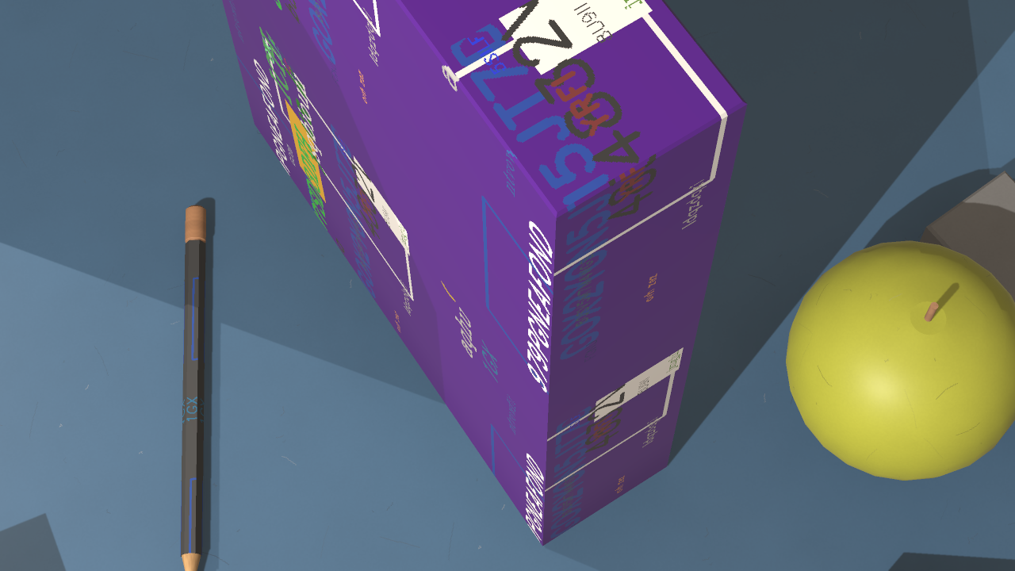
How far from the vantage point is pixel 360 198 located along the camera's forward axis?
62.7 centimetres

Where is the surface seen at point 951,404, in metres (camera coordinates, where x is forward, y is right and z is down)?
(0.623, 0.141, 0.038)

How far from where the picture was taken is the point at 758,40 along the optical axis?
75.2 centimetres

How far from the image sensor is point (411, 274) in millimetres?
618

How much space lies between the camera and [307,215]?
28.48 inches

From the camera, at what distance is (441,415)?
69.2 cm

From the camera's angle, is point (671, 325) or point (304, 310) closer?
point (671, 325)

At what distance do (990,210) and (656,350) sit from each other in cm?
18.7

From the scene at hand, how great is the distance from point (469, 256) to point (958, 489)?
0.238m

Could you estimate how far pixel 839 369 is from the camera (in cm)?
63.1

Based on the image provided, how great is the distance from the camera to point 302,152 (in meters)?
0.677

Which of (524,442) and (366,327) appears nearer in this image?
(524,442)

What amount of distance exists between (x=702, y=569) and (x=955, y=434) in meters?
0.100

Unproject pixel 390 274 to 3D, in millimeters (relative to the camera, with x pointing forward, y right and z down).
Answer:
(651, -39, -4)

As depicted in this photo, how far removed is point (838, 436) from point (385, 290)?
0.162 m

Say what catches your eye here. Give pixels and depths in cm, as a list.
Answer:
- box (515, 210): 46.0 cm

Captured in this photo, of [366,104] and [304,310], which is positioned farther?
[304,310]

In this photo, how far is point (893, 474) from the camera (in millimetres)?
647
